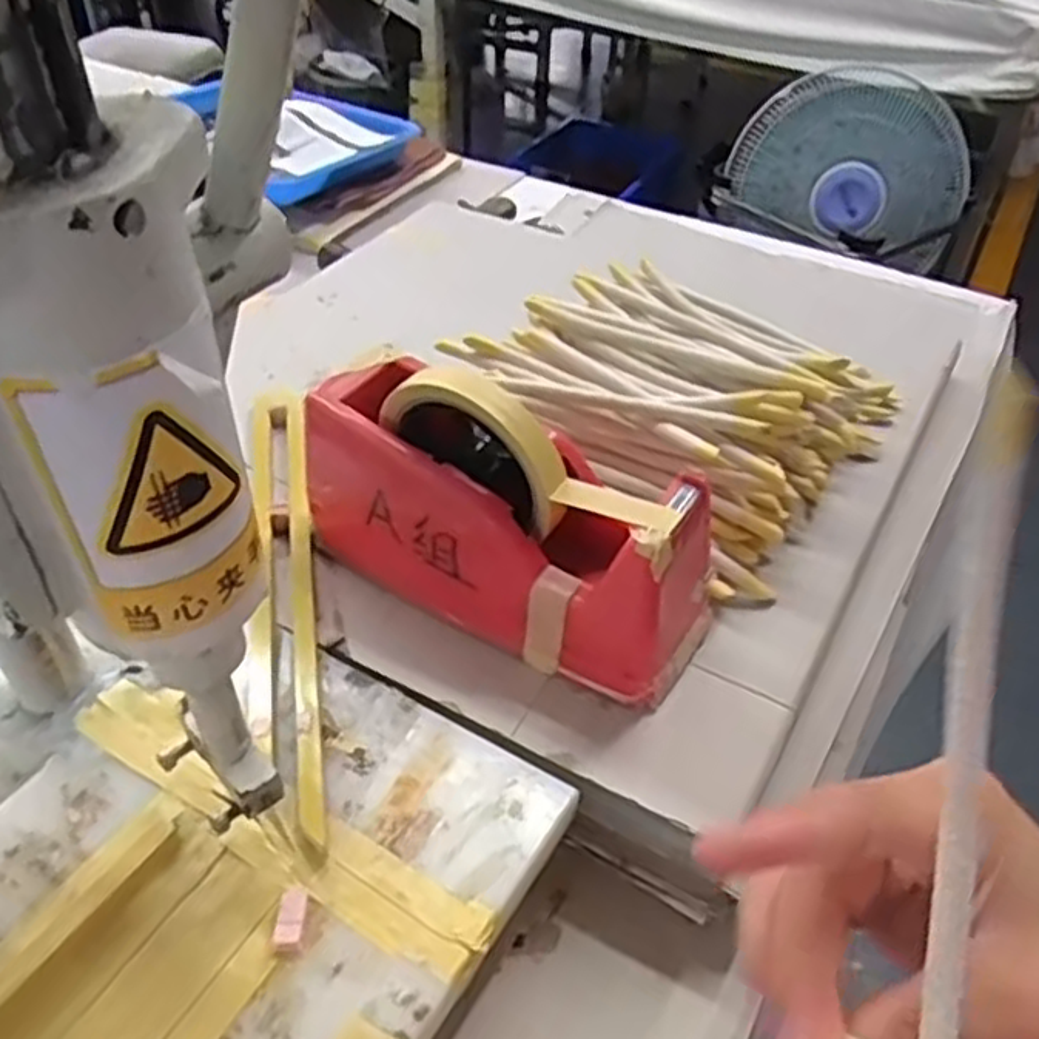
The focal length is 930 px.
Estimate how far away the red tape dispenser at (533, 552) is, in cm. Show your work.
Opposite edges: (305, 426), (711, 617)
True span ≈ 21.1 cm
Span in the image = √((711 - 305)² + (617 - 426)²) = 449 px
Distance = focal length × true span / span in the image = 930 × 21.1 / 449 = 43.7 cm
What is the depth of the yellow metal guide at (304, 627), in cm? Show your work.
Opposite edges: (278, 393), (305, 854)
True span ≈ 23.7 cm
Span in the image = √((305 - 278)² + (854 - 393)²) = 462 px
Distance = focal length × true span / span in the image = 930 × 23.7 / 462 = 47.7 cm
